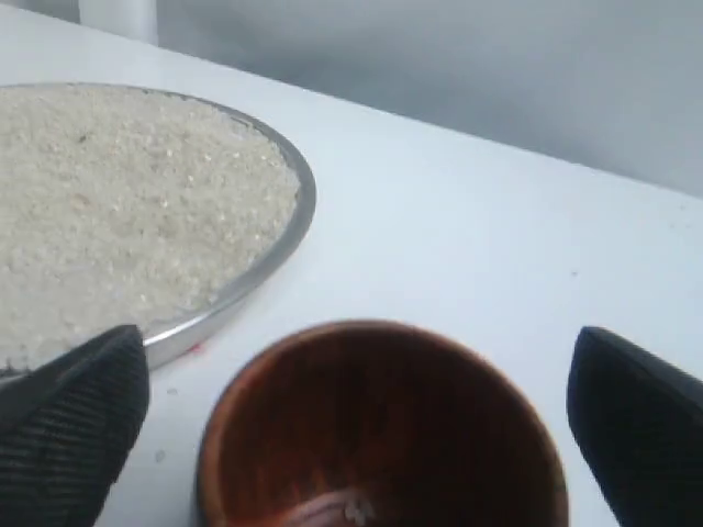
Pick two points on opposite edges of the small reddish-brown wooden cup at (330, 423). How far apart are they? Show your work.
True size ≈ 6.5 cm
Endpoints: (208, 423), (542, 423)
Size in the image = 542 - 208 = 334 px
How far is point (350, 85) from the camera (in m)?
0.517
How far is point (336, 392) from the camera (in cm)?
13.0
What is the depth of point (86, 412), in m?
0.084
